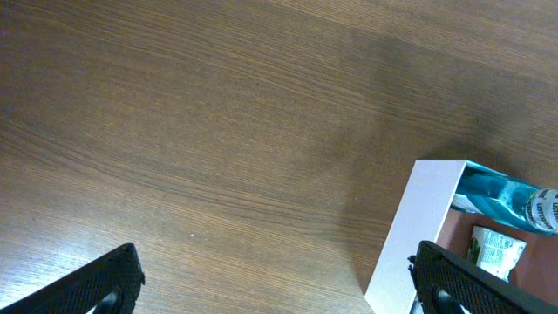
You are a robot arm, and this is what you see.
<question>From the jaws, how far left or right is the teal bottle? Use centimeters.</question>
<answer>right by 19.2</answer>
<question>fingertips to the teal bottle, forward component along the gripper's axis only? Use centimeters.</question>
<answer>11.4</answer>
